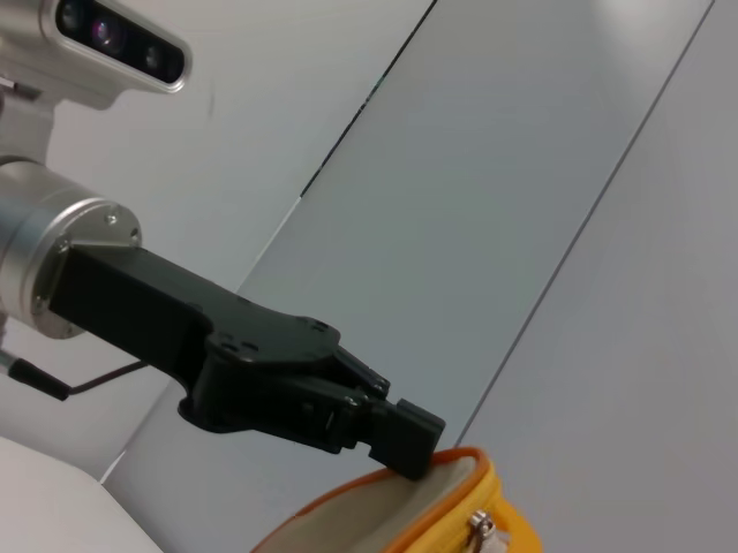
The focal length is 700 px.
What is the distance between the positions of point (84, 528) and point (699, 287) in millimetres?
569

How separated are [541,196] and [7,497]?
0.556 meters

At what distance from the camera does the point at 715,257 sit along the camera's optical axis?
57.5cm

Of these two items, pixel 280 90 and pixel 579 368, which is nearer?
pixel 579 368

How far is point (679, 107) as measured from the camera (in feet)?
2.176

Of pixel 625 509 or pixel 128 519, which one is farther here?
pixel 128 519

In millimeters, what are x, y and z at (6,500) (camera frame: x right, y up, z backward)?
(-309, -186, -587)

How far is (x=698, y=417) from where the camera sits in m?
0.524

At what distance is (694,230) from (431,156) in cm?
32.0

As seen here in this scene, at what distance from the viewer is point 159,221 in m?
0.809

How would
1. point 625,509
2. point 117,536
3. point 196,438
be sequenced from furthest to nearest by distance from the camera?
point 196,438 > point 117,536 > point 625,509

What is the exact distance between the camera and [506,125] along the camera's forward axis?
77.3 centimetres

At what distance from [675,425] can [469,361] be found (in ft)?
0.613

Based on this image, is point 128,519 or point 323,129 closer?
point 128,519

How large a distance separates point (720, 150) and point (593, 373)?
230 mm

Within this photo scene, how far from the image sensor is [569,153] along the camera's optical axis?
2.315 feet

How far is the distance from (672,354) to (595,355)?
2.39 inches

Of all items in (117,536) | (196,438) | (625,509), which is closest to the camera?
(625,509)

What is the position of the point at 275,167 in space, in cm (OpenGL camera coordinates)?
(-13.0, 14.1, -89.0)

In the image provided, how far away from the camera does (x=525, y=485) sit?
1.873ft

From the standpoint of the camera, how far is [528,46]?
81.5cm

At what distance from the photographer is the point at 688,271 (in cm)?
58.2

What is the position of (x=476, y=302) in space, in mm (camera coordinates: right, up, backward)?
(98, -24, -680)
